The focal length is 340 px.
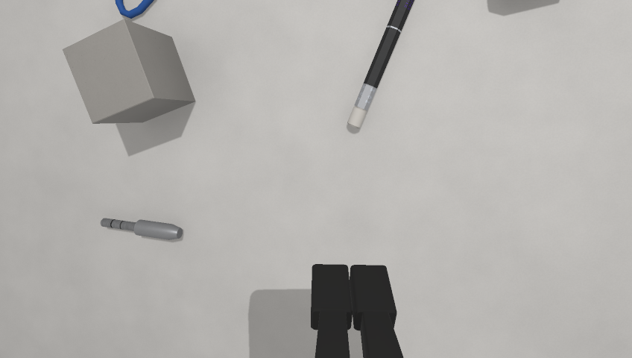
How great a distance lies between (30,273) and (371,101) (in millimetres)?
303

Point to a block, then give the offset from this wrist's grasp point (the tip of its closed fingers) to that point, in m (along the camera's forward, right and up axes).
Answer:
(128, 74), offset (0.081, -0.111, 0.085)

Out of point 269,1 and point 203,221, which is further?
point 203,221

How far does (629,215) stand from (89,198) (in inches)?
13.77

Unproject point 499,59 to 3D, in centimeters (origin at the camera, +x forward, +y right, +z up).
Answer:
(18.6, 10.1, 6.6)

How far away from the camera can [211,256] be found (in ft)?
0.797

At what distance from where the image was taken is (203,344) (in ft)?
0.846

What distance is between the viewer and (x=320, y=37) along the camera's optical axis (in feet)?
0.663

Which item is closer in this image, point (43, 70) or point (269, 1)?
point (269, 1)

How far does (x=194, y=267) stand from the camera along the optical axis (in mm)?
247

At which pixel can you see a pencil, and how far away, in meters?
(380, 62), 0.191 meters

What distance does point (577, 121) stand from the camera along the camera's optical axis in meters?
0.185

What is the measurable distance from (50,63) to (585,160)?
0.348 metres

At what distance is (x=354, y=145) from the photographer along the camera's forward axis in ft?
0.688

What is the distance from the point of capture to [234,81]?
21.7cm

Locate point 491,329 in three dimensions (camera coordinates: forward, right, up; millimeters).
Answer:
(214, 111, -95)

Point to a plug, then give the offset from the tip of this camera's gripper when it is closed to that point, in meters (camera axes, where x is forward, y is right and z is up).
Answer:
(146,228), offset (0.135, -0.128, -0.006)

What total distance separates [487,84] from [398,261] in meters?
0.117

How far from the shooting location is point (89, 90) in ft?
0.620

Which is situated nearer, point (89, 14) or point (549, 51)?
point (549, 51)
